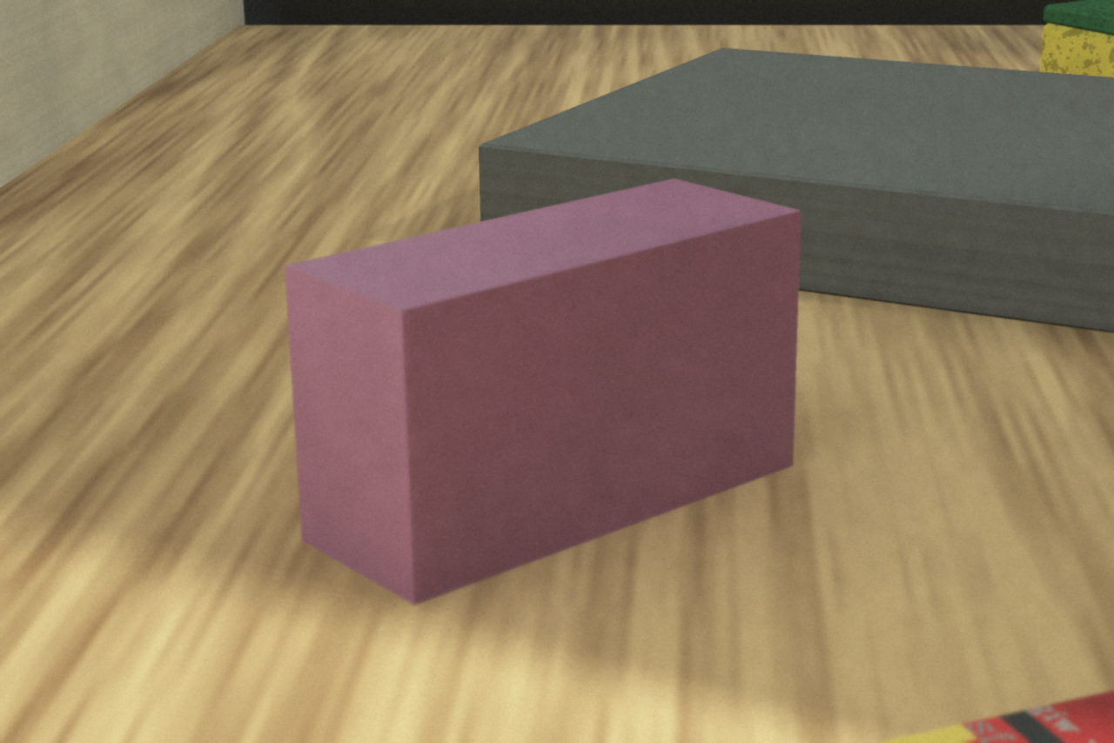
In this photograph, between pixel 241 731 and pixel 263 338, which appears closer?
pixel 241 731

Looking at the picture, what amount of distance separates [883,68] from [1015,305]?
16.2 cm

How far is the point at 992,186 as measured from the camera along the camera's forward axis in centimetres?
42.8

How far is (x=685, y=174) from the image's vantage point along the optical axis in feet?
1.480

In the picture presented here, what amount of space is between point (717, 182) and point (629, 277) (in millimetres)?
147

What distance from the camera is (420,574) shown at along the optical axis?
0.961 feet

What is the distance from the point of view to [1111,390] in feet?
1.249

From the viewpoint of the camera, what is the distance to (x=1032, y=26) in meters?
0.800

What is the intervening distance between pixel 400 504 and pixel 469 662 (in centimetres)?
2.9

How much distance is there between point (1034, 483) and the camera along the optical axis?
33.6cm

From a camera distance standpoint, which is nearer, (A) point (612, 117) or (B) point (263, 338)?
(B) point (263, 338)

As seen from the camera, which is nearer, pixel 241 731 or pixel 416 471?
pixel 241 731

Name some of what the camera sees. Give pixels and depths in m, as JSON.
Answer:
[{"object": "block", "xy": [540, 379], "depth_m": 0.299}]

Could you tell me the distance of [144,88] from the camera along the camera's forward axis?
0.694 meters

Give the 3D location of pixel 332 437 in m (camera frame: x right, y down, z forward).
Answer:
(-0.036, 0.010, 0.301)

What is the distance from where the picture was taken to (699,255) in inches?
12.42

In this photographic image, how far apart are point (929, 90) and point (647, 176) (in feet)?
0.387

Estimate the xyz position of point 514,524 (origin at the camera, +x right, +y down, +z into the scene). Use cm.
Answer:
(-0.7, 2.5, 30.3)
